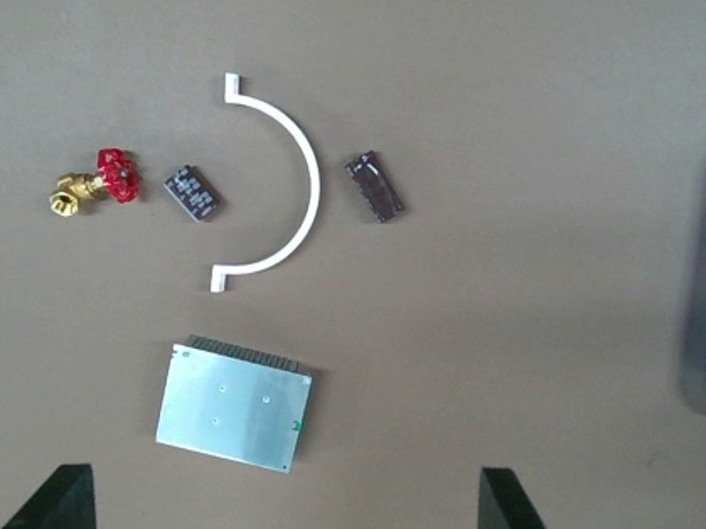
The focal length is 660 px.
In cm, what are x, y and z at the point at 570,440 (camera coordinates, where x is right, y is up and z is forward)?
(21.3, -17.3, 65.2)

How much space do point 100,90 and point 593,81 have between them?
450mm

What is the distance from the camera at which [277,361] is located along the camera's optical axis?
2.040 ft

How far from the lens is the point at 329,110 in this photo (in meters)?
0.59

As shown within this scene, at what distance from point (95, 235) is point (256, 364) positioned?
0.20m

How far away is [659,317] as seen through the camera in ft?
2.08

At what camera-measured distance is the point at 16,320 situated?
2.048 ft

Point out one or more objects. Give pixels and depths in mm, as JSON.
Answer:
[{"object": "grey box", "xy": [233, 411], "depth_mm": 603}]

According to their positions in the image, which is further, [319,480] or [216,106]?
[319,480]

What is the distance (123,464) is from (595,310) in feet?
1.60

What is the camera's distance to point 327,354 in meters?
0.63

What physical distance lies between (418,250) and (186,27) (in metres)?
0.29

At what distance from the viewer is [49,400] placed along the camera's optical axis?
63.8cm

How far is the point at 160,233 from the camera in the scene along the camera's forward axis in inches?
24.10

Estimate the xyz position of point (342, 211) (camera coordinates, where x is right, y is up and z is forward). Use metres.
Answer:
(-0.010, 0.050, 0.611)

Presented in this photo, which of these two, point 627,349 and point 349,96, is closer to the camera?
point 349,96

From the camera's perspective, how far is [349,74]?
0.59m
